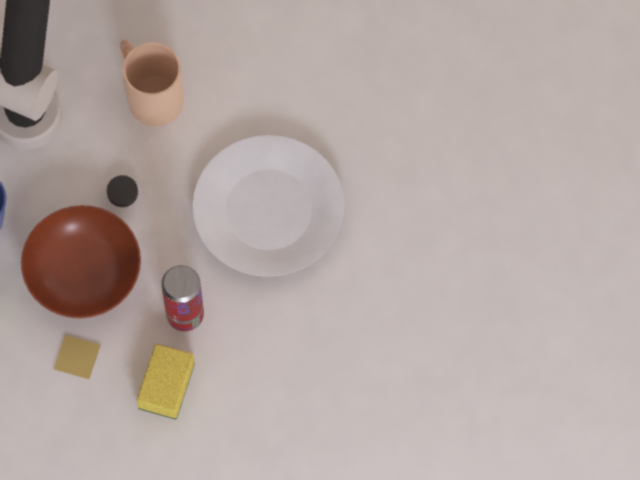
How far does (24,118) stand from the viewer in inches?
147.86

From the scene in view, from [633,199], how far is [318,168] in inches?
17.61

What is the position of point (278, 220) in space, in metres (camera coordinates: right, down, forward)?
(-0.058, -0.027, 3.773)

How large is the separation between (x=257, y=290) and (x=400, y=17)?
1.529 feet

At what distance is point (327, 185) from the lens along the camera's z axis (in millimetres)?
3779

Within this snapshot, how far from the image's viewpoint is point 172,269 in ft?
11.84

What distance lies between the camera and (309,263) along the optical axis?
3.73 m

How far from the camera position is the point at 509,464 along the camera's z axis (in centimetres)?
365.5

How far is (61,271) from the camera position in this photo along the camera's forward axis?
147.44 inches

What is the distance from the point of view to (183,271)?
3608mm

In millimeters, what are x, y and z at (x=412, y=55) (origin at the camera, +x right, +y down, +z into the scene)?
(133, -266, 3866)

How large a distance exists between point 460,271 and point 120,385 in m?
0.50

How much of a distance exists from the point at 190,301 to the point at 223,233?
7.28 inches

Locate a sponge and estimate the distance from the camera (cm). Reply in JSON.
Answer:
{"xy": [165, 381], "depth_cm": 365.2}

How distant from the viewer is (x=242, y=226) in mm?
3769

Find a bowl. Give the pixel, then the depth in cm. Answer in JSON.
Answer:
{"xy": [80, 261], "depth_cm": 375.0}
